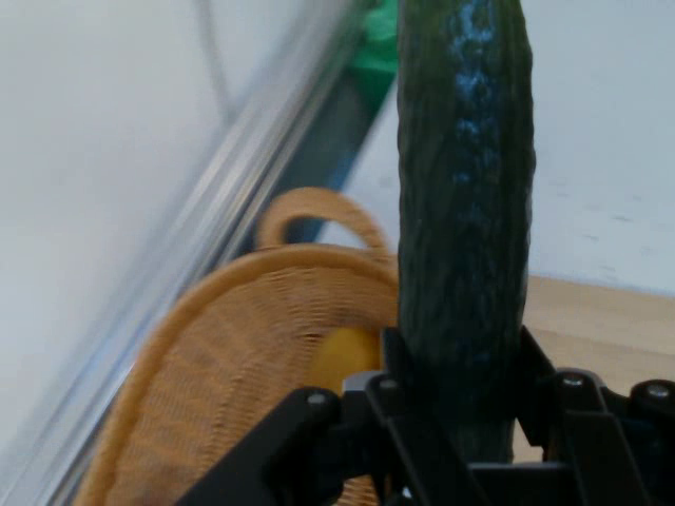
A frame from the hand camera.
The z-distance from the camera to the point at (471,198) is 5.5 inches.
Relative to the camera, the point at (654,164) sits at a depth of 22.1 inches.
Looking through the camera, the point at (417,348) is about 6.2 inches away.
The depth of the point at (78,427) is 24.4 inches.
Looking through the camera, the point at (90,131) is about 24.2 inches away.
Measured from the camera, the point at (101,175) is 25.3 inches away.
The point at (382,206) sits 24.5 inches from the camera.
